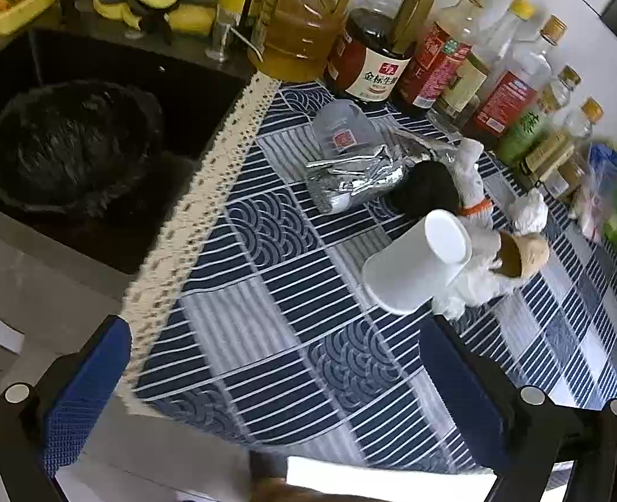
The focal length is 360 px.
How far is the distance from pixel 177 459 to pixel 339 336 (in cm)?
92.7

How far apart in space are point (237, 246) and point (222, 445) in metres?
0.921

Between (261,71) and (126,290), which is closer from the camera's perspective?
(126,290)

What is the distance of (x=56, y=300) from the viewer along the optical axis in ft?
0.803

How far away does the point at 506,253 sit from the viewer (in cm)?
37.2

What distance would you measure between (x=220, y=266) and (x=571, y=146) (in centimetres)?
53.3

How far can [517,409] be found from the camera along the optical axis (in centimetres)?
6.9

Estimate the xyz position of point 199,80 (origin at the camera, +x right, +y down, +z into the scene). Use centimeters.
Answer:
(-14.9, -23.5, 44.2)

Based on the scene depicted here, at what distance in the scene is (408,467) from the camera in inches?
10.96

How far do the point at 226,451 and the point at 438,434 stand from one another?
898 mm

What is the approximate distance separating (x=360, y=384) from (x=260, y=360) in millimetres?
90

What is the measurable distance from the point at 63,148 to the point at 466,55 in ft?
2.060

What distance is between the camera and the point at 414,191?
369mm

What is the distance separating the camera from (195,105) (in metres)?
0.477

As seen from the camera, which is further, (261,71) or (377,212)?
(261,71)

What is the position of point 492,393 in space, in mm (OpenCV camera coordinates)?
(45, 35, 75)

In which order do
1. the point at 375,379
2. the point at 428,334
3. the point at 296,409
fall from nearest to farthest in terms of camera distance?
1. the point at 428,334
2. the point at 296,409
3. the point at 375,379

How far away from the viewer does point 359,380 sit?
0.299 meters

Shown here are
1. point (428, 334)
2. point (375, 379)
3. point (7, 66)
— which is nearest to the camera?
point (428, 334)

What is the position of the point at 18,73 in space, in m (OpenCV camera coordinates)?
(-0.478, -0.286, 0.397)

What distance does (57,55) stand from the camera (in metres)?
0.417

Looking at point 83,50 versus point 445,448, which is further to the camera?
point 83,50

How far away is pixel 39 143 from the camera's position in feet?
1.406
